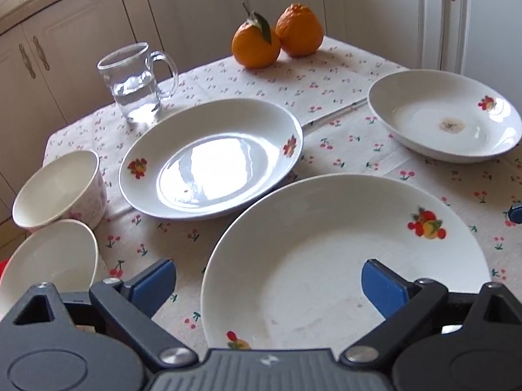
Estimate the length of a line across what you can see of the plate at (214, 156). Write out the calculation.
Real span ≈ 18.0 cm
Opposite edges: (121, 191), (301, 127)
Span in pixels = √((301 − 121)² + (191 − 127)²) = 191 px
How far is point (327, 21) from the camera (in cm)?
133.2
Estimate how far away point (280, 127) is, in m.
0.32
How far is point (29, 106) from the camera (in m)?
0.90
